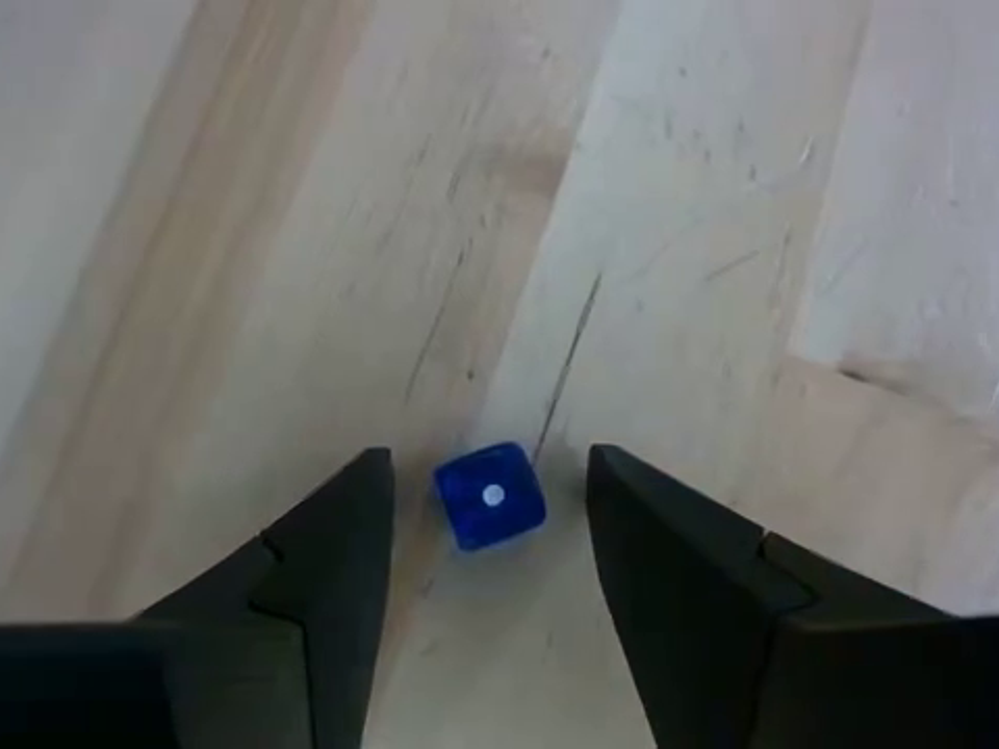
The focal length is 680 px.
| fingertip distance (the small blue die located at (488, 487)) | 1.1 cm. |
